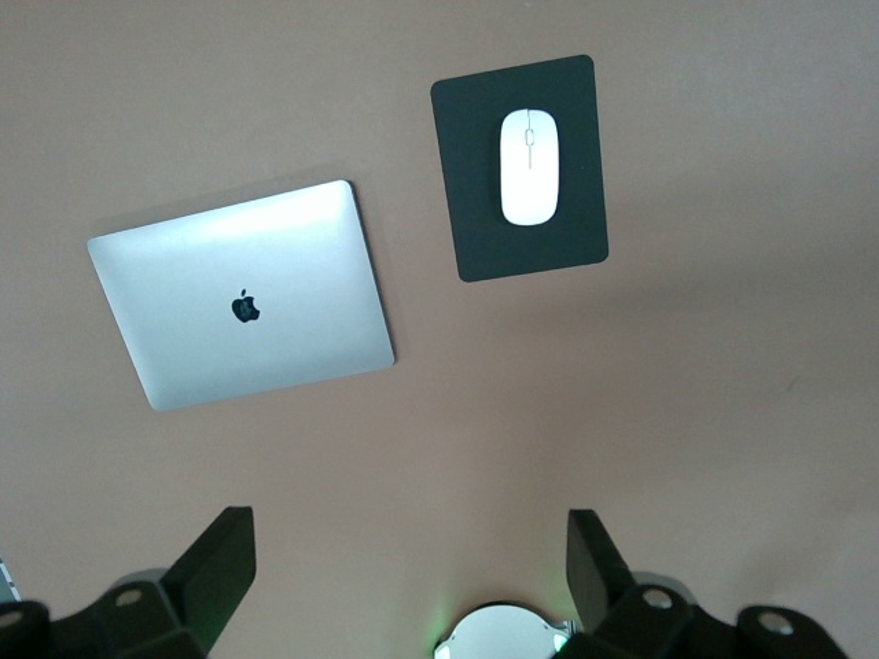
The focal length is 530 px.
Rotate this picture by 180°. Which side is the silver laptop on relative to the mouse, left or right?
=> right
If the screen darkens row by row starting at the top, which of the silver laptop or the mouse goes dark first?
=> the mouse
To bring the mouse horizontally closer to the silver laptop, is moving it rightward in the image the wrong way?
=> yes
When resizing the outline of the silver laptop to match the mouse, would a scale factor above 1 be an error?
=> yes
If the photo is revealed on screen with an upward wipe, which of the silver laptop or the mouse shows up first?
=> the silver laptop
